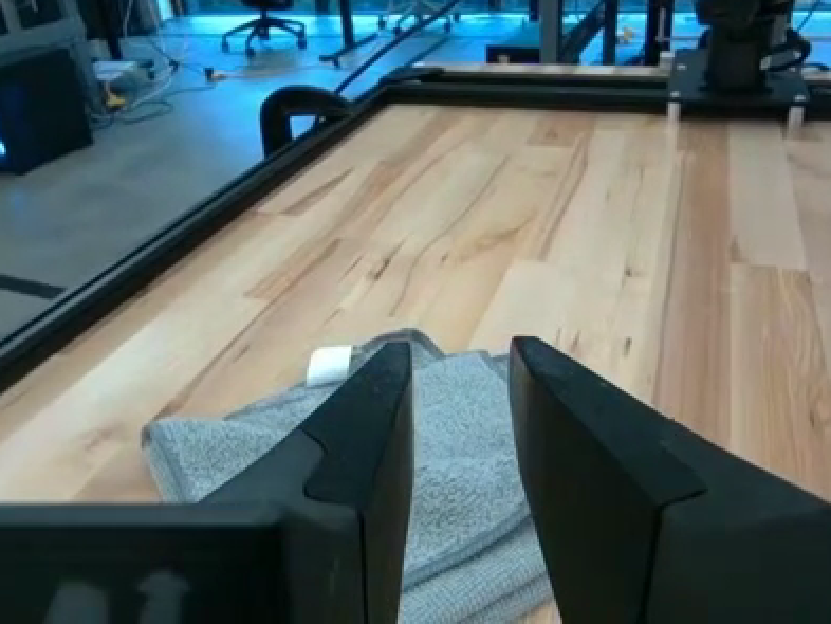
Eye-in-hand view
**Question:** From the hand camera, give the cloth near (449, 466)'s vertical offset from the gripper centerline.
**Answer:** 115 mm down

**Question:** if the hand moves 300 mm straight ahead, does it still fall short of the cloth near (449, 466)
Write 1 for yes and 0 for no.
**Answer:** 0

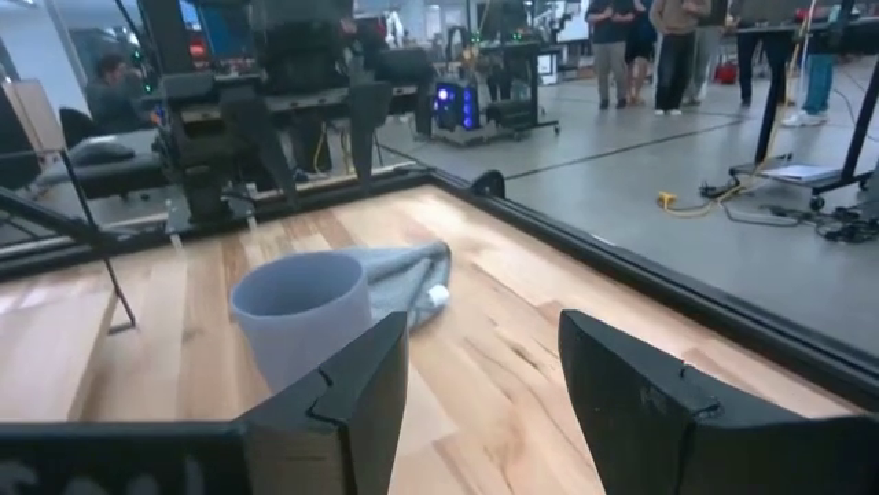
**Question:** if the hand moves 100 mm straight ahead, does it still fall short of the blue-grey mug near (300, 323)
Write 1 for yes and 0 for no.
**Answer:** 1

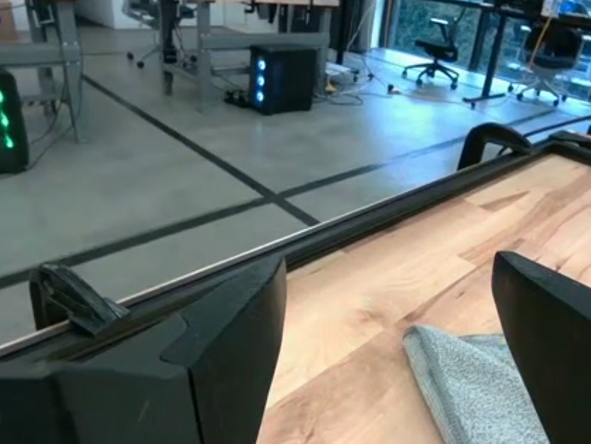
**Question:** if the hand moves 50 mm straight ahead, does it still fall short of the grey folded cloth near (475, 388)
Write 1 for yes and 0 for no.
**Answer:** 1

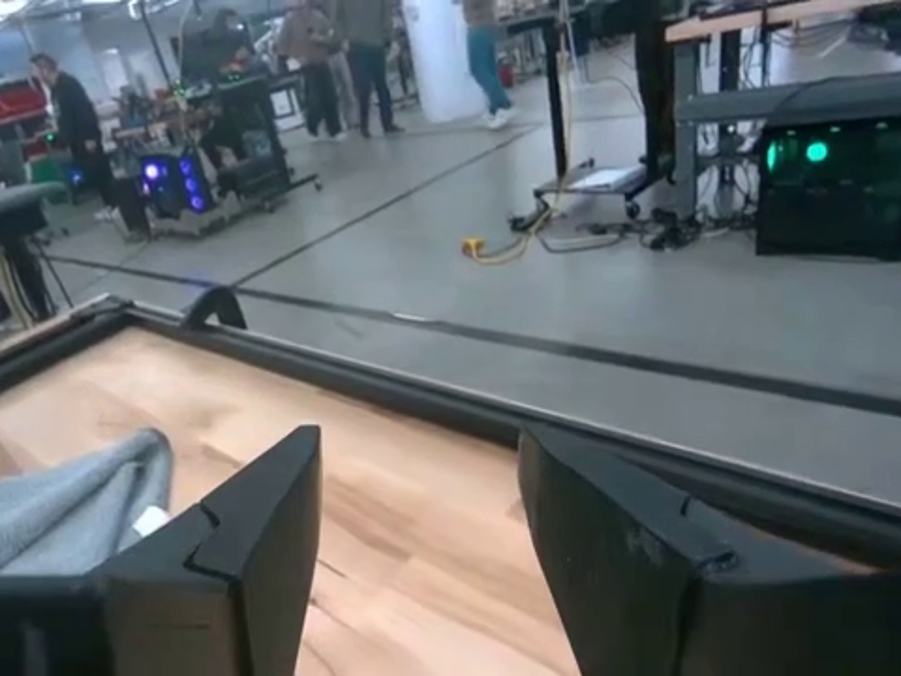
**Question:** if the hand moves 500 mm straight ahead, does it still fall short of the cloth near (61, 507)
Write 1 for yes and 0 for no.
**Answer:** 0

